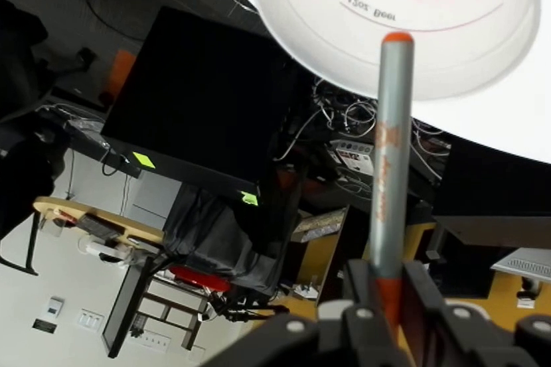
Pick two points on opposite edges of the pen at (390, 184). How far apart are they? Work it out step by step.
Real span ~ 1.1 cm
Opposite edges: (373, 183), (407, 185)
Apparent span = sqrt((407 - 373)**2 + (185 - 183)**2) = 34 px
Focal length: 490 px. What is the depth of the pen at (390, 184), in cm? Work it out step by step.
Depth = focal length * real span / apparent span = 490 * 1.1 / 34 = 15.9 cm
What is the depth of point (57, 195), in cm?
391.1
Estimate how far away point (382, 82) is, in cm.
15.3
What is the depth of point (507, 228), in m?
1.435
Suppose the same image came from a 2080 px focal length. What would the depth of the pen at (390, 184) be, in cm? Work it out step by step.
Depth = focal length * real span / apparent span = 2080 * 1.1 / 34 = 67.3 cm
